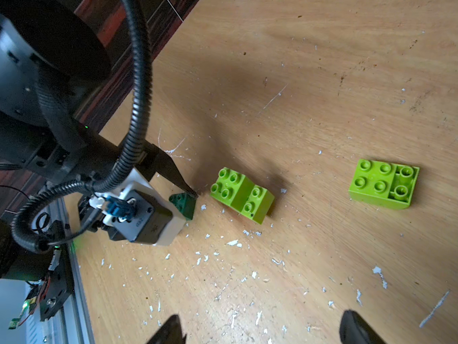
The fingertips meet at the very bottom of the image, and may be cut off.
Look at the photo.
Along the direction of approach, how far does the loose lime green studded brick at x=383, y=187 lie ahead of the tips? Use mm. 111 millimeters
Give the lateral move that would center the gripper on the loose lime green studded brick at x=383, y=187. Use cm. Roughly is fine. right: 10 centimeters
